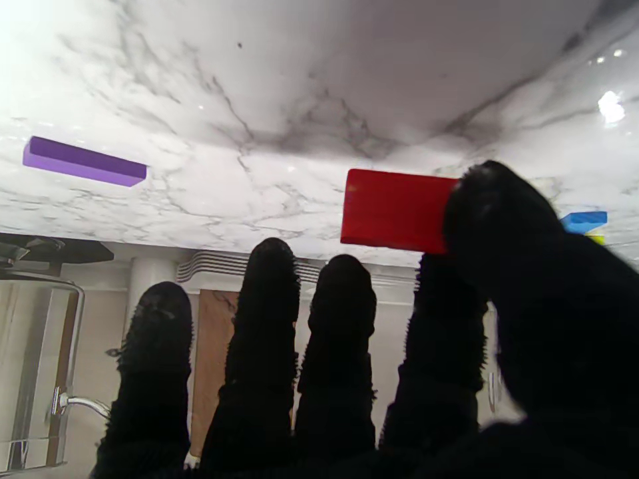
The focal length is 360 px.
From this vantage point, how far off is the point at (379, 213) in cm?
Answer:
10.3 cm, roughly.
The point at (317, 187) — depth in cm?
Answer:
The camera is 19.7 cm from the point at (317, 187).
Tell me how far into the scene the point at (301, 211) sits, measured from the camera. Report lengths in cm.
Answer:
Roughly 25.8 cm from the viewpoint.
Looking at this photo, is the point at (512, 332) or the point at (430, 86) farther from where the picture was taken?
Answer:
I think the point at (430, 86).
What's the camera depth reading for the point at (213, 108) in cm?
Answer:
It's roughly 11.2 cm from the lens.
Could you estimate how far the point at (47, 340) is from the camera in cm?
Answer:
Its depth is about 47.0 cm.
How far is it from the point at (379, 213) over to the point at (301, 211) in cm?
Answer:
Looks like 15.8 cm.
Give me the direct distance from the point at (213, 108) to the point at (47, 340). Report lengths in cm.
Answer:
~51.2 cm
